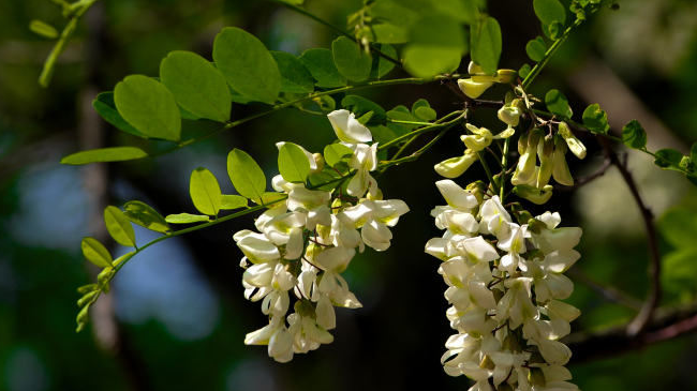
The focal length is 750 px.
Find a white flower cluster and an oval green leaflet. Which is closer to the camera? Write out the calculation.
White flower cluster: pixel (506, 305), depth: about 27.8 cm
Oval green leaflet: pixel (104, 156), depth: about 31.9 cm
Comparison: 27.8 < 31.9
Closer: white flower cluster
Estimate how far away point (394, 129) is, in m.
0.323
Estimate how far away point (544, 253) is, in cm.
29.4
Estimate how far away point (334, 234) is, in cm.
28.9
